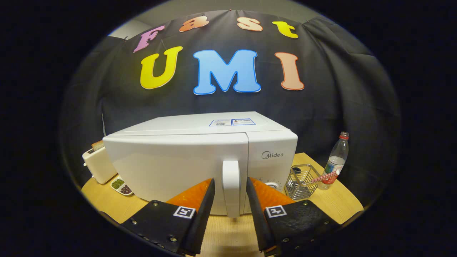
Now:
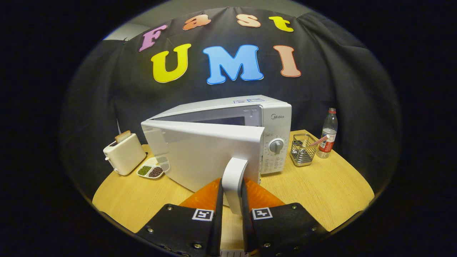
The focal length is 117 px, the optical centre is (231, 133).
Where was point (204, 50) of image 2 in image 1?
[195, 54]
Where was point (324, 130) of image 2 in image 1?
[330, 159]
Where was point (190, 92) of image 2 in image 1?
[175, 102]
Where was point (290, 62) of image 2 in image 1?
[292, 72]
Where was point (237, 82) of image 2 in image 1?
[229, 94]
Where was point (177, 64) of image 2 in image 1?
[165, 69]
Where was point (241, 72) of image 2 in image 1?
[235, 82]
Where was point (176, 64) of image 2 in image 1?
[163, 69]
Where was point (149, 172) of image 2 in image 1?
[121, 187]
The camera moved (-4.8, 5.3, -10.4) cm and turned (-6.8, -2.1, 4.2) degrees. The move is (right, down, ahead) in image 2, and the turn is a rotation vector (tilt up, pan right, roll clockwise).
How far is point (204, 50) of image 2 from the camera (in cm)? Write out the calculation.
In image 1: (195, 54)
Lens distortion: too large to triangulate
Estimated depth ≈ 52.9 cm
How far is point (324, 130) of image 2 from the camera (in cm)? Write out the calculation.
In image 1: (330, 159)
Lens distortion: too large to triangulate
Estimated depth ≈ 32.5 cm
